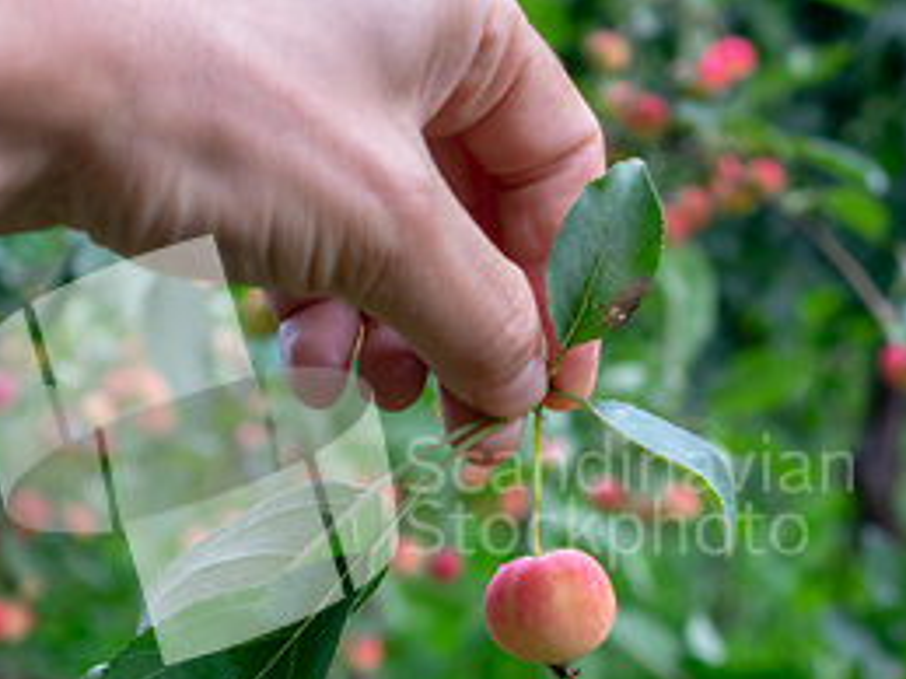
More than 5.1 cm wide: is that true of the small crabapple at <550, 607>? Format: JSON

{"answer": false}

